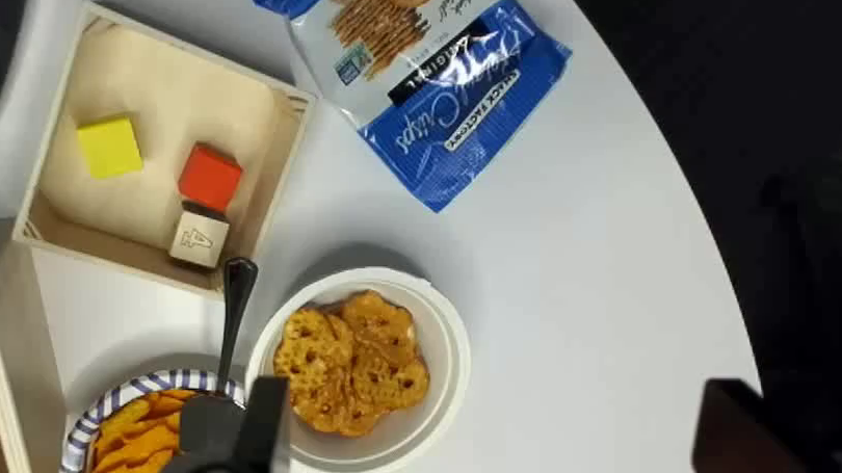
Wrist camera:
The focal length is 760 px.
(1) Would a person carrying the yellow block at <106, 136> over to the snack bag at <435, 61> have to move it toward the right or the left side of the photo?
Solution: right
(2) I need to know whether the yellow block at <106, 136> is too wide for fingers that open to 7 centimetres. Is it? (Y/N)
Solution: N
(3) In the image, going from the snack bag at <435, 61> to the yellow block at <106, 136>, is the direction up or down?
Solution: down
